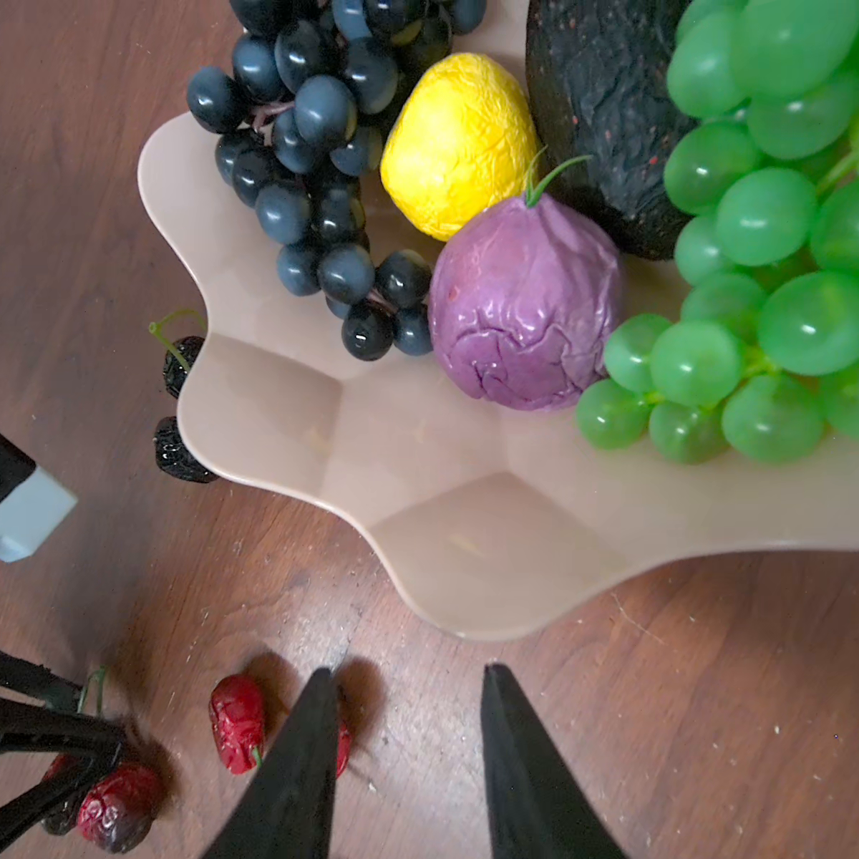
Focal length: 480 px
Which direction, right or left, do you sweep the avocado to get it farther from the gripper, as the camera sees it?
right
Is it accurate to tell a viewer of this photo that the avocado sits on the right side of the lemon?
yes
